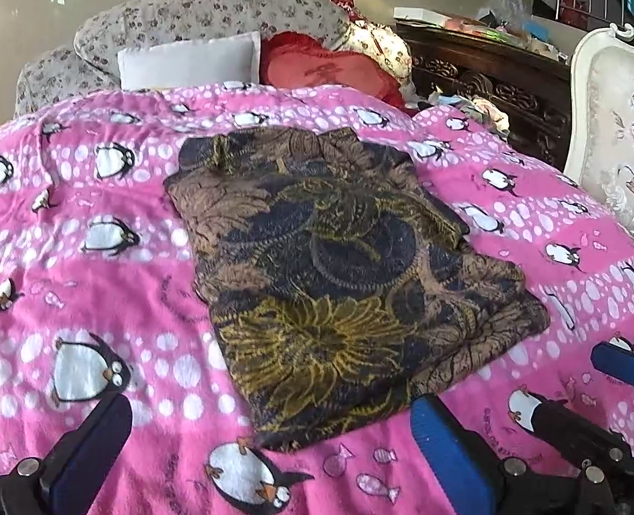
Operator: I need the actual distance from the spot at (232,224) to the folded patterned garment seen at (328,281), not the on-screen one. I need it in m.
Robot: 0.081 metres
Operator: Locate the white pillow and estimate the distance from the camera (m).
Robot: (188,61), 0.721 metres
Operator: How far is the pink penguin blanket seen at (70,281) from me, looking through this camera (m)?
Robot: 0.207 metres
